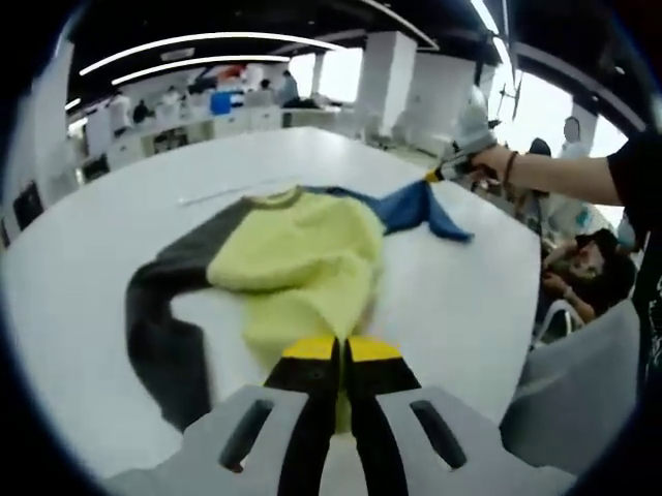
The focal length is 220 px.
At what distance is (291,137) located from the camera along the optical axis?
2.756ft

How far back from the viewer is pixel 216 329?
0.182 metres

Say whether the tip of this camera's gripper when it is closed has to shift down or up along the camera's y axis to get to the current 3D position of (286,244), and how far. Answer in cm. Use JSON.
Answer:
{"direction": "up", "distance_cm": 5.0}

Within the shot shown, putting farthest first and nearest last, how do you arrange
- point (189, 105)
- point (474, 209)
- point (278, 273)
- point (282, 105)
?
point (282, 105), point (189, 105), point (474, 209), point (278, 273)

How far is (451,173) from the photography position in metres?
0.344

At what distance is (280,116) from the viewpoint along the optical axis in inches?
83.08

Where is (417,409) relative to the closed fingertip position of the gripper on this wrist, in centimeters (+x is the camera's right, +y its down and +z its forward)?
(2.9, 0.5, -7.0)

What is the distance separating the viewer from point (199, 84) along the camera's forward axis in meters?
3.530

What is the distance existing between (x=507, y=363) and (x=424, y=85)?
5087mm

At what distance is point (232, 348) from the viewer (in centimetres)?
17.1

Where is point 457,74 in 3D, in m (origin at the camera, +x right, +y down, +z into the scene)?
(2.394, -3.413, 2.955)

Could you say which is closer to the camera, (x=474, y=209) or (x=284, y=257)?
(x=284, y=257)

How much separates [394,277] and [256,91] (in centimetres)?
385.1

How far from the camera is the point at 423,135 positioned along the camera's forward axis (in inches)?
157.63

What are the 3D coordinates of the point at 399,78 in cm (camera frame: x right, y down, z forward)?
(117.8, -322.3, 325.9)

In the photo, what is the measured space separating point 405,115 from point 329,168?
4.012 m

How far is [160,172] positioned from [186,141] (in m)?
4.231

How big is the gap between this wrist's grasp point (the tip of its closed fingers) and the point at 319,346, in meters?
0.027

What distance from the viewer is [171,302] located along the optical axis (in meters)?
0.191

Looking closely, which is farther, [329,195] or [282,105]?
[282,105]

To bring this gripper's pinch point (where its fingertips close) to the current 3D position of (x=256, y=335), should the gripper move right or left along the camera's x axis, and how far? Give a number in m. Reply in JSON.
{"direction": "left", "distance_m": 0.069}

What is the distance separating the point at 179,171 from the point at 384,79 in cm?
429.1

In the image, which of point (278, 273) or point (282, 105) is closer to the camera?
point (278, 273)

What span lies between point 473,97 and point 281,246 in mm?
855

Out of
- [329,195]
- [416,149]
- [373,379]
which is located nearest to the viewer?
[373,379]

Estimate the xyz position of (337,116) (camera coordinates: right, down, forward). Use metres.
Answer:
(-0.016, -1.487, 2.259)

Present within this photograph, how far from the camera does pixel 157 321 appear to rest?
0.156 meters
